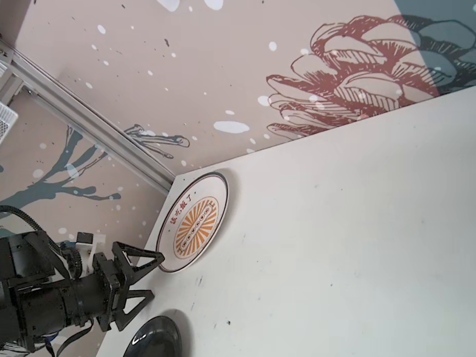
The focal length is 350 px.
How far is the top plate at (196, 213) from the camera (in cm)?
57.0
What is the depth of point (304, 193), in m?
0.424
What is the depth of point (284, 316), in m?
0.360
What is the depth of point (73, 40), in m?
0.542
